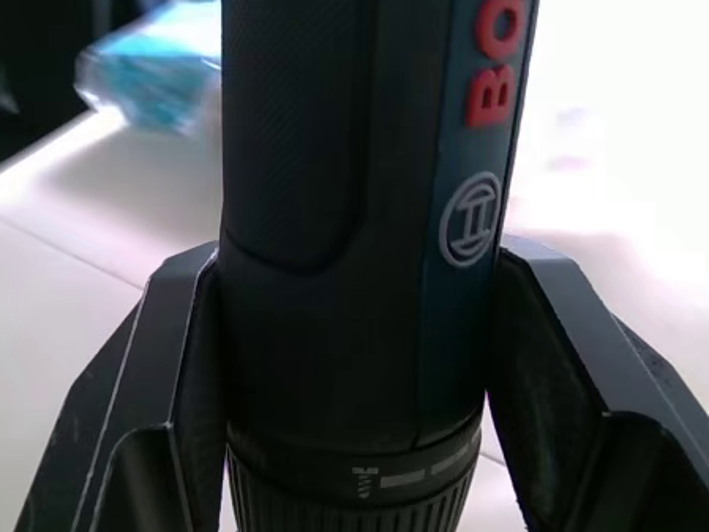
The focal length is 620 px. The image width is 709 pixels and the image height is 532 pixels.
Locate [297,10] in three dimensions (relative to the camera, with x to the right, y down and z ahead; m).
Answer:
(-0.006, -0.025, 0.059)

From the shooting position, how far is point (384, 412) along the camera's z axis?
0.247ft

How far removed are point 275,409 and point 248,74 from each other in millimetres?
41

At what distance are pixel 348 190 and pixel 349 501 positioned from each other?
0.136 feet

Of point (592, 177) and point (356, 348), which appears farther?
point (592, 177)

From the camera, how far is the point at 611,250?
14.69 inches

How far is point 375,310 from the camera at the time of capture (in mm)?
69

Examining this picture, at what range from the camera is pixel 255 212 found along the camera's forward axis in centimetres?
7.0

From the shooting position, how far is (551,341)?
68 millimetres

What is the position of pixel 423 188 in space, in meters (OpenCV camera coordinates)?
(0.007, -0.008, 0.063)

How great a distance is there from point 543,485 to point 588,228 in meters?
0.346

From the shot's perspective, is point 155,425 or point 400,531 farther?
point 400,531

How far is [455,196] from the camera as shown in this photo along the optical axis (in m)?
0.065

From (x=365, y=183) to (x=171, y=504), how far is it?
0.123 feet

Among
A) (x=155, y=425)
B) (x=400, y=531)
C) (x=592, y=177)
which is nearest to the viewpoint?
(x=155, y=425)

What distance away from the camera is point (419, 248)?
0.066 m

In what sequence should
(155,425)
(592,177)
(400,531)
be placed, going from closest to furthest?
(155,425)
(400,531)
(592,177)

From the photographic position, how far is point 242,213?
0.235ft

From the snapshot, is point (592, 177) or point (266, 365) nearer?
point (266, 365)

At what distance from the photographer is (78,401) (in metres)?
0.061

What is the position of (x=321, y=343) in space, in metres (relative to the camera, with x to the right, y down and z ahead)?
(-0.004, 0.009, 0.072)
